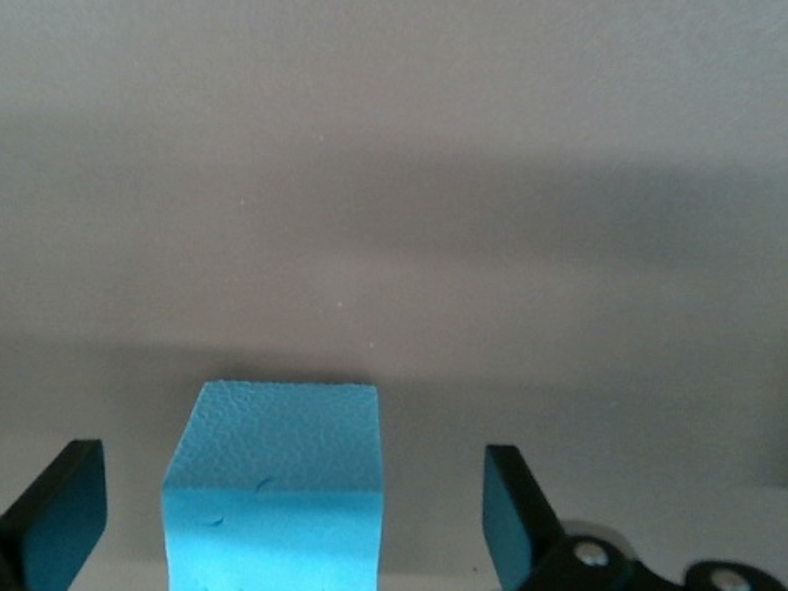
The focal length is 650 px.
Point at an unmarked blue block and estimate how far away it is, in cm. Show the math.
Position in the image: (274, 496)
Edge pixels: (162, 500), (382, 500)
Size in pixels = 382 - 162 = 220 px
Actual size ≈ 5.7 cm
Distance = focal length * actual size / size in pixels = 650 * 5.7 / 220 = 16.8 cm
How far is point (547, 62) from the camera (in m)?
0.19
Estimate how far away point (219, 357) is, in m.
0.22
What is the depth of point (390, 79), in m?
0.19
